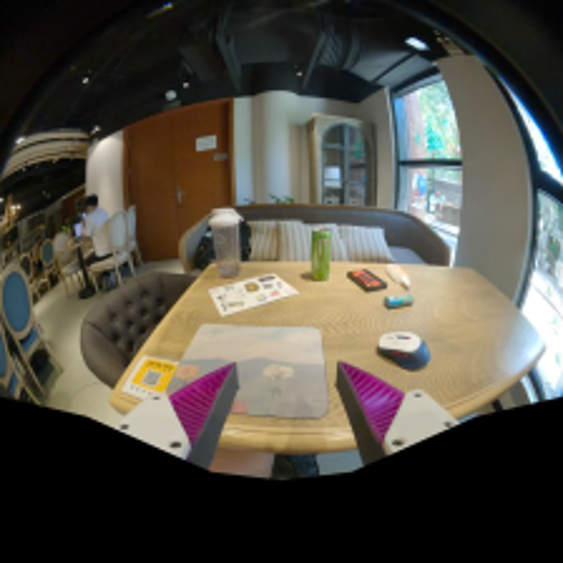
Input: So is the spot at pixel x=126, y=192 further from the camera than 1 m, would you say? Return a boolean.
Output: True
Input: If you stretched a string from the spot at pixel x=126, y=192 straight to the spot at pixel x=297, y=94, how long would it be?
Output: Approximately 3.08 m.
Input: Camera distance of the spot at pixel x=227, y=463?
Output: Approximately 0.33 m.
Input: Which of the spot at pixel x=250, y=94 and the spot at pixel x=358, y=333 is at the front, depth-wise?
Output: The spot at pixel x=358, y=333.
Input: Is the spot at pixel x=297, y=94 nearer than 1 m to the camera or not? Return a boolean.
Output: False
